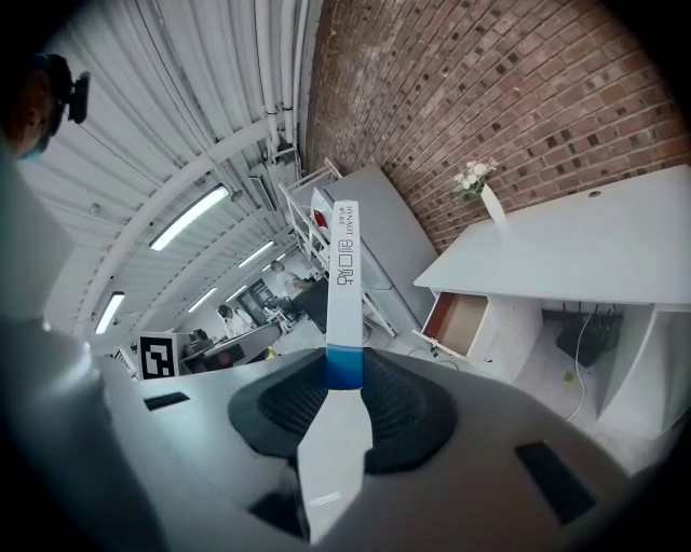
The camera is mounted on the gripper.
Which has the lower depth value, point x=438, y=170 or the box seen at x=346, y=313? the box seen at x=346, y=313
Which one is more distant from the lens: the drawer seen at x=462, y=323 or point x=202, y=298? point x=202, y=298
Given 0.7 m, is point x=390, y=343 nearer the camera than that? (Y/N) N
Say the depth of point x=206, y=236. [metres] 2.746 m
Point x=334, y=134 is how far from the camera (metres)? 1.328 m
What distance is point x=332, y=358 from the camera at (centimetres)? 9.0 cm
